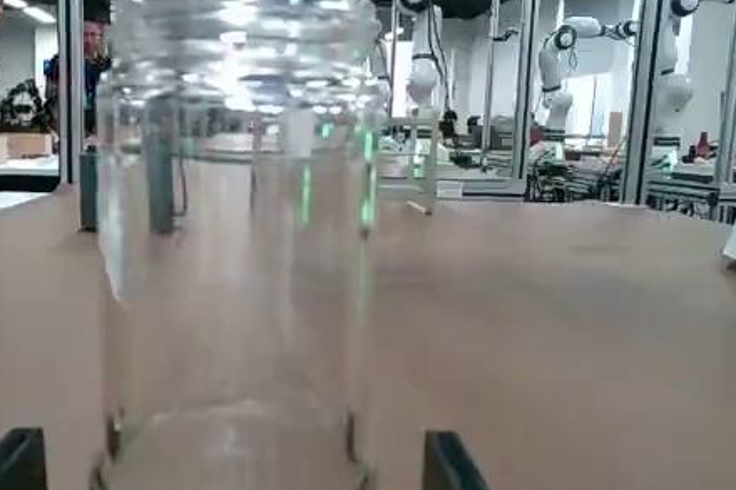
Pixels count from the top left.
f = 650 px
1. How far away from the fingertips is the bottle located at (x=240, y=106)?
From the end effector fingertips to the bottle located at (x=240, y=106) it is 3.4 in.
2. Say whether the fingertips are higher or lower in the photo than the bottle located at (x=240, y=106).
In the photo, the fingertips appear lower than the bottle located at (x=240, y=106).
